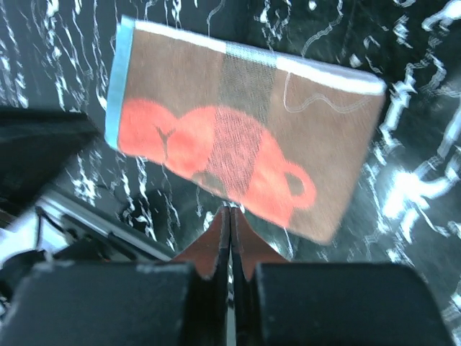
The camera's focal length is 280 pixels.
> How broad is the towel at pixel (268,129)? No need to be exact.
13 centimeters
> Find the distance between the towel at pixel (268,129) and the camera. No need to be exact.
22 centimeters
